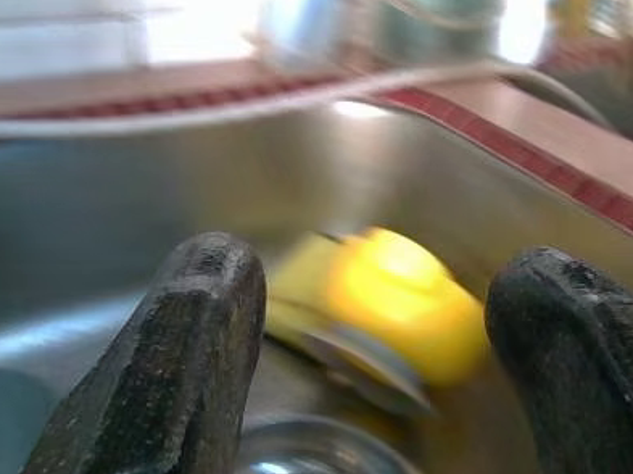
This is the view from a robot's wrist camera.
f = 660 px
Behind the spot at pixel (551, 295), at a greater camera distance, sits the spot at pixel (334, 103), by 371 millimeters.
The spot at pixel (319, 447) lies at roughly 372 millimeters from the camera.
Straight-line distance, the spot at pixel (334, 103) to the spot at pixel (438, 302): 173 millimeters.
